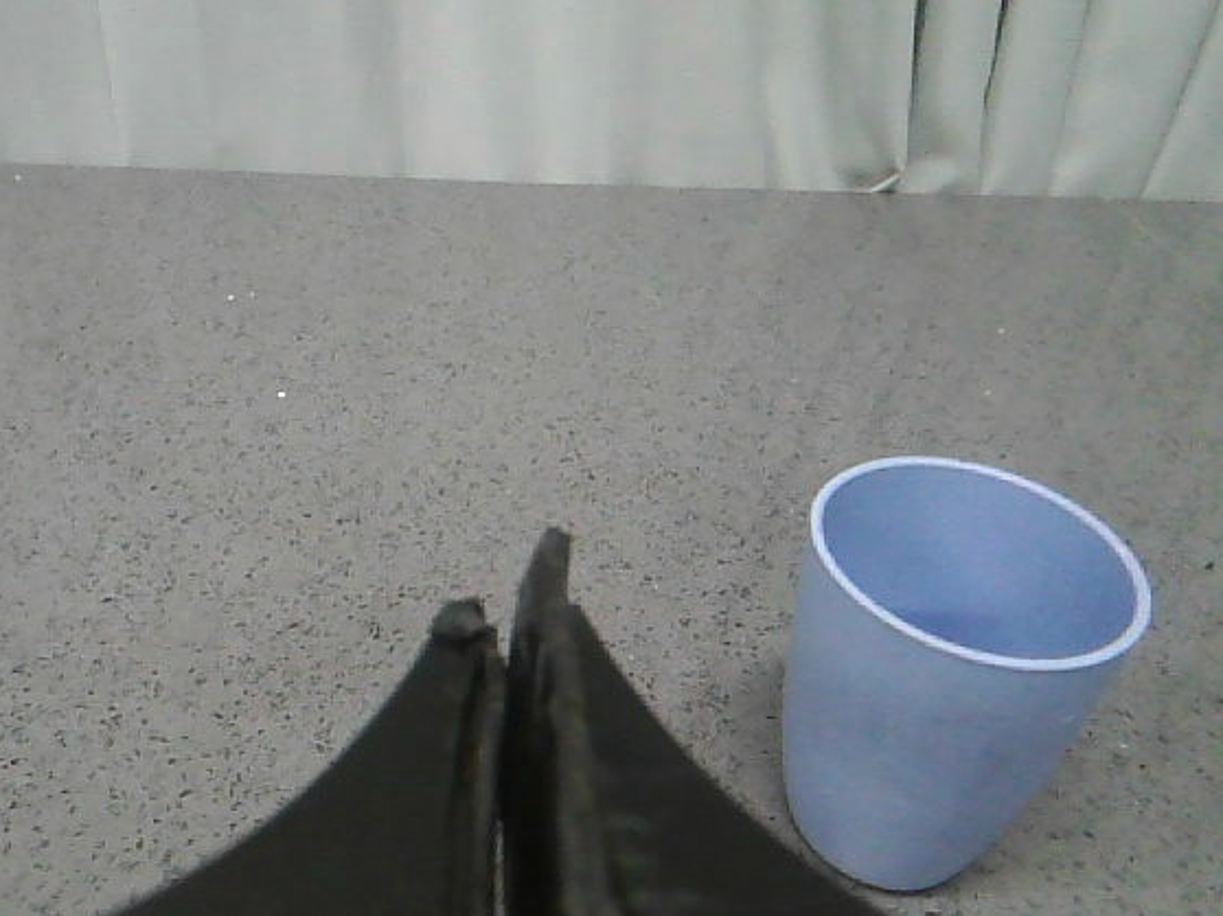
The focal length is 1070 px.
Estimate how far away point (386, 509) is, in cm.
43.5
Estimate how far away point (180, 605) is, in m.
0.385
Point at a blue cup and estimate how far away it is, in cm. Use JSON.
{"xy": [972, 610], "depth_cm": 31.0}
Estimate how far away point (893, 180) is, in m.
0.747
